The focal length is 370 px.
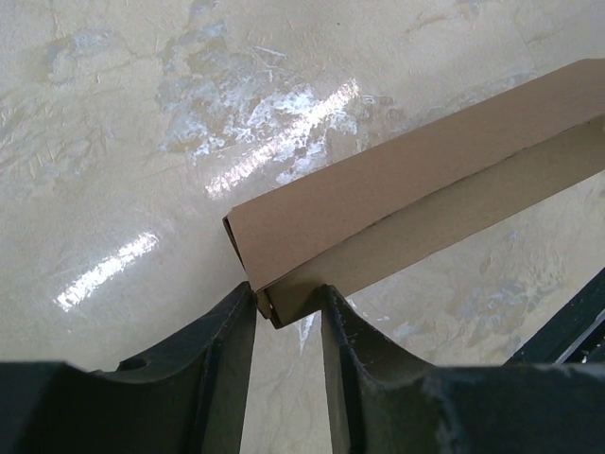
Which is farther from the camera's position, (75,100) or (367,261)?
(75,100)

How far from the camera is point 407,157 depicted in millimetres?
164

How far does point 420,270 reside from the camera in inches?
10.23

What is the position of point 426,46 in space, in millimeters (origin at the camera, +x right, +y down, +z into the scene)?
(84, -130, 260)

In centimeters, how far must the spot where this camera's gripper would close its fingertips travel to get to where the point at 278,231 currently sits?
2.4

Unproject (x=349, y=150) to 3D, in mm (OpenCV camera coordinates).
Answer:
(28, -54, 250)

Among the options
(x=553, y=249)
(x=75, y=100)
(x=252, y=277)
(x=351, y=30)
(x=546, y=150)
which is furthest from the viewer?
(x=553, y=249)

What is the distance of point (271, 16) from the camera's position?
0.789 ft

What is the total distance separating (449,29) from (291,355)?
25.4cm

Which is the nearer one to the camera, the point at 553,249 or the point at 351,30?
the point at 351,30

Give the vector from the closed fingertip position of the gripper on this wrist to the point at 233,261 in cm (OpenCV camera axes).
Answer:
(-4.0, -0.4, 8.9)

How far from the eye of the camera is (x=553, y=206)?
0.917ft

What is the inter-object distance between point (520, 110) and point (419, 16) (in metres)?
0.133

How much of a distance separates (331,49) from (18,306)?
0.253 meters

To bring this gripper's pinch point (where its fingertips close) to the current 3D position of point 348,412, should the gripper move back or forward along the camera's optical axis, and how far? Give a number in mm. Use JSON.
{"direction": "back", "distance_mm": 84}

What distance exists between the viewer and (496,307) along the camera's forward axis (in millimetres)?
271

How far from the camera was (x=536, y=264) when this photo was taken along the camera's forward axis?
277mm

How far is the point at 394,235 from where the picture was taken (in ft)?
0.530

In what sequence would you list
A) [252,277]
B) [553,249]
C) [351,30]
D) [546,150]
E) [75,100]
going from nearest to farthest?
[252,277]
[546,150]
[75,100]
[351,30]
[553,249]

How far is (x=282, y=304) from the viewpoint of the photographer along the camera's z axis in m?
0.157

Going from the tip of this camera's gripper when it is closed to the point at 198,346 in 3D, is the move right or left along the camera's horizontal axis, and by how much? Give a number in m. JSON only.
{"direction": "left", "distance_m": 0.017}

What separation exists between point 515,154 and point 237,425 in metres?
0.148

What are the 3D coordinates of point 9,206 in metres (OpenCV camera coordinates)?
(-0.176, -0.014, 0.214)

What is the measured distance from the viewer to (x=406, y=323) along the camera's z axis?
10.17 inches

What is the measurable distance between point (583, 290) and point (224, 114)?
11.81 inches

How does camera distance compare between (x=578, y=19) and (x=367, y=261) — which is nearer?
(x=367, y=261)

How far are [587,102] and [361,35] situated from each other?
0.485 ft
